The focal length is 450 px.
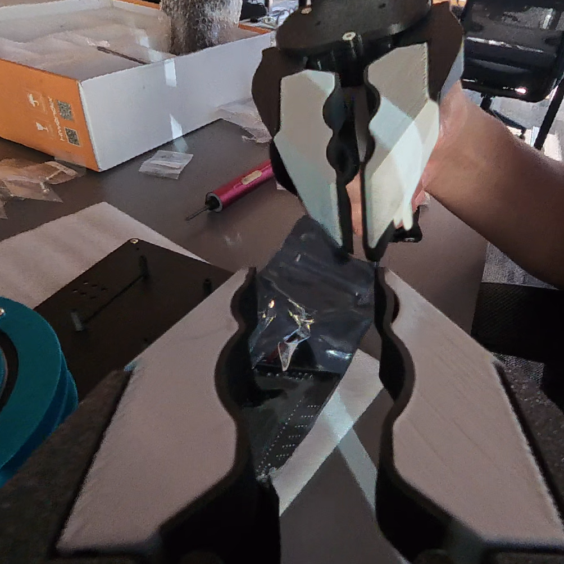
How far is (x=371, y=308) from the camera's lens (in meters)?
0.14

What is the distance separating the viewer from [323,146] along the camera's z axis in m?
0.17

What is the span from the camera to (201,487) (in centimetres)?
6.8

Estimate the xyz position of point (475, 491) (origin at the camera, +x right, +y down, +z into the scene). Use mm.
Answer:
(30, 32, 64)

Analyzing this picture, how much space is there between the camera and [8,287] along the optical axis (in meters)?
0.34

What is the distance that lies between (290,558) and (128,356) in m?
0.15

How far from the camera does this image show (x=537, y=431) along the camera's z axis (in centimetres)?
7.3

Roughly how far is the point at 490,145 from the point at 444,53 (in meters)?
0.16

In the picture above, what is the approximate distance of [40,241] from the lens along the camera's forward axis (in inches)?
15.27

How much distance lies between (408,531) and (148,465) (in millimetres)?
43

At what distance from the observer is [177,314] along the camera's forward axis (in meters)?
0.32

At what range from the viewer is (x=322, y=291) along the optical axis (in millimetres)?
134

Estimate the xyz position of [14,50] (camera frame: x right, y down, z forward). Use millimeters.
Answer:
(-294, -253, 559)

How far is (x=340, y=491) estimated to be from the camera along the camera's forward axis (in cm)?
23.1

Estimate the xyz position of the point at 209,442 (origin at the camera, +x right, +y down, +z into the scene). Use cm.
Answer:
(-1.2, 2.8, 7.6)

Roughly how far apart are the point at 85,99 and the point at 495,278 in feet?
4.77
